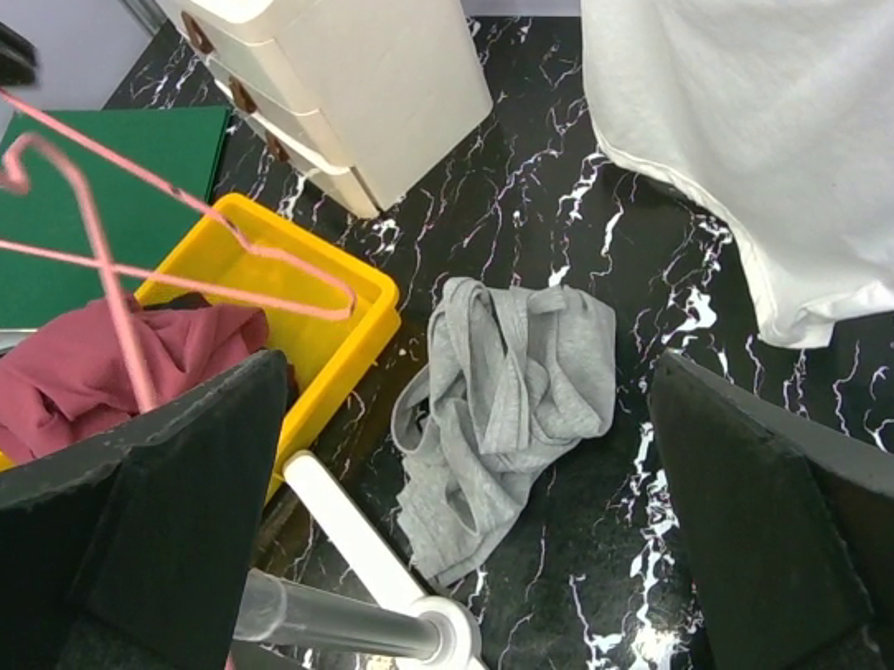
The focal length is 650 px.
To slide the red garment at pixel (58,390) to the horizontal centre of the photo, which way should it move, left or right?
right

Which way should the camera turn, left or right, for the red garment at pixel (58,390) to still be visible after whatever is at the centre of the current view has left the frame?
left

